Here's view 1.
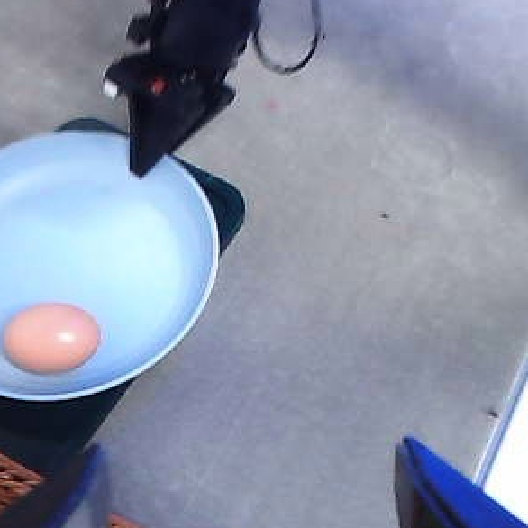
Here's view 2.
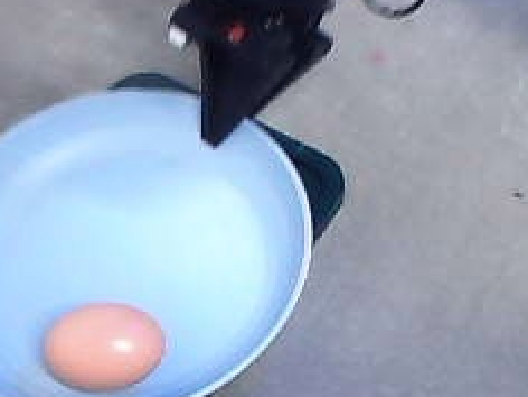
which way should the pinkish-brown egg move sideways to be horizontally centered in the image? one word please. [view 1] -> Right.
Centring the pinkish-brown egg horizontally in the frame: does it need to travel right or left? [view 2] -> Right.
